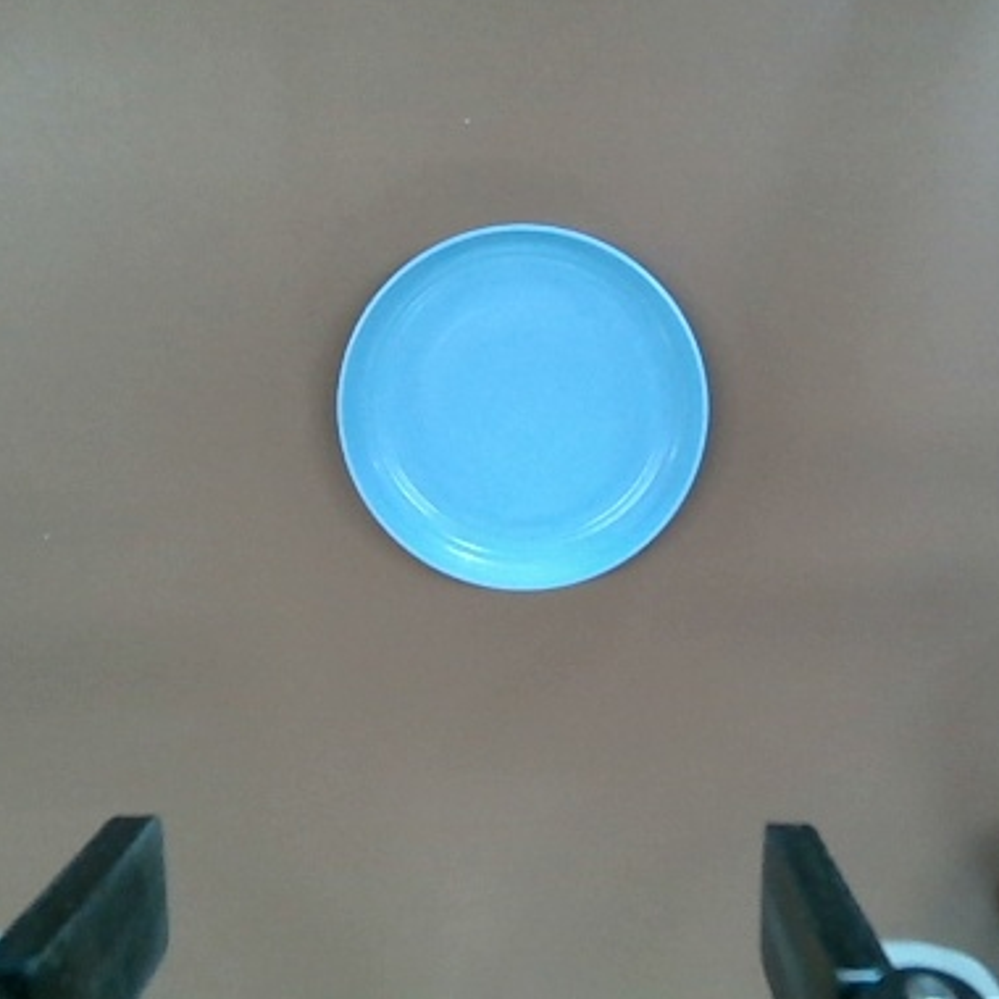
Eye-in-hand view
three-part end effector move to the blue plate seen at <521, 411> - 0.2 in right, then 1.9 in up, then 16.1 in forward
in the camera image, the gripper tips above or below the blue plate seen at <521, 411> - below
